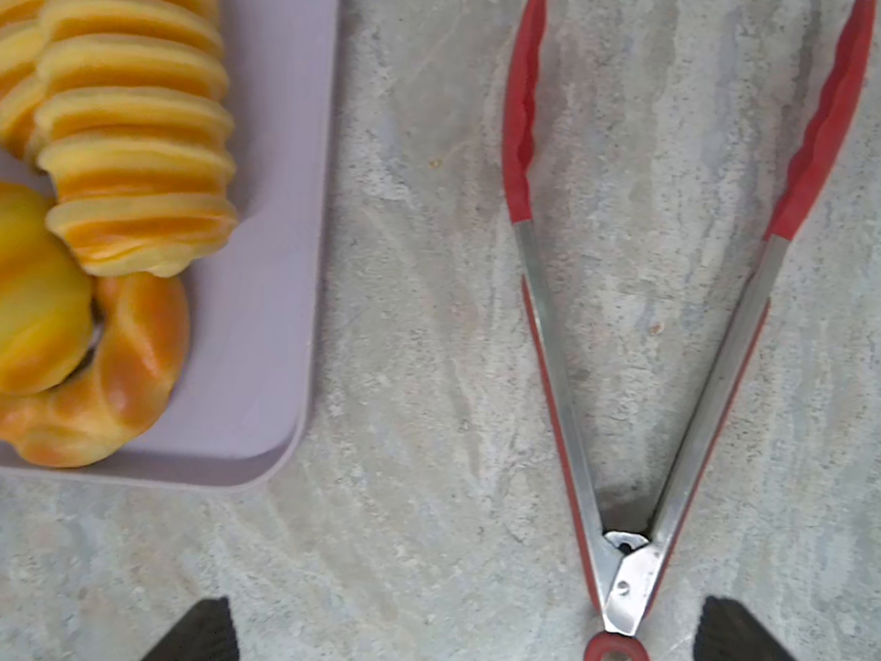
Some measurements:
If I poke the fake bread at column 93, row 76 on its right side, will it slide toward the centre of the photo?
no
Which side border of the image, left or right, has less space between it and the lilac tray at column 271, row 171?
left
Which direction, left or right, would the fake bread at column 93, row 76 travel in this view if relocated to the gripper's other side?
right
